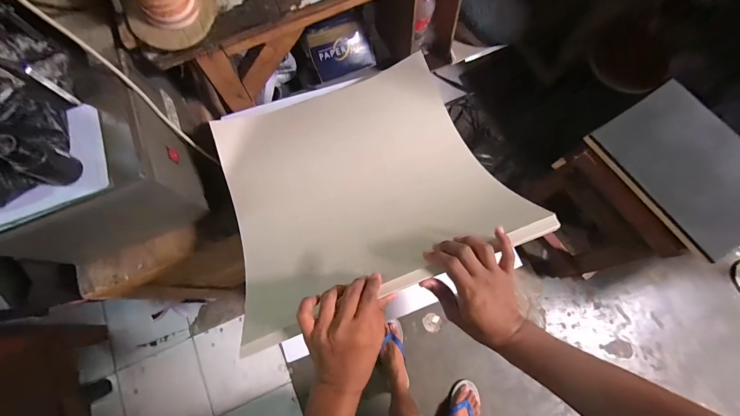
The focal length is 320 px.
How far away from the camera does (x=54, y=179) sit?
0.446 m

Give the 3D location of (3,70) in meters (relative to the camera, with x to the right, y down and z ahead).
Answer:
(-0.526, -0.197, 0.458)

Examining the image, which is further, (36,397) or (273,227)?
(36,397)

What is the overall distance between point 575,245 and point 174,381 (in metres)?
1.602

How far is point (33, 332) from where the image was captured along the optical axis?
1038 millimetres

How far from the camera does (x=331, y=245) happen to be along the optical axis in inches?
22.63

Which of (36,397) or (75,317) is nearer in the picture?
(36,397)

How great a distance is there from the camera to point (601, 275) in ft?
4.102

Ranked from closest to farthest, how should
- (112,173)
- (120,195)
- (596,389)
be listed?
(596,389), (112,173), (120,195)

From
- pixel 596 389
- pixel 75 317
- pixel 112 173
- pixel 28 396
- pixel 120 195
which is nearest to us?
pixel 596 389

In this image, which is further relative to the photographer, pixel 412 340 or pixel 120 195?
pixel 412 340

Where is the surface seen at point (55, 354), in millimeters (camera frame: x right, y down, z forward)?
(-1041, 486, 1056)

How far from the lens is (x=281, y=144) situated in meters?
0.597

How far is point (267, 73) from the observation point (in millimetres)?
697

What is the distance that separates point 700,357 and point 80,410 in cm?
213.8

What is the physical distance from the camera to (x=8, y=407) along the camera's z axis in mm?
891

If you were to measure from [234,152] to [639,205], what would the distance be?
2.920 ft

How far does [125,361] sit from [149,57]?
1.158m

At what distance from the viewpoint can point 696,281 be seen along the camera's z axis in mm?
1250

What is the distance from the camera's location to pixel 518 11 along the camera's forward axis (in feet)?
3.827

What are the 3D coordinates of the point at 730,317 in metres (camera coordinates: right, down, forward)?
(1.369, 0.417, 1.213)

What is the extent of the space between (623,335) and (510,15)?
125.7cm

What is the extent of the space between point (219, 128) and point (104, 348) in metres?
1.127
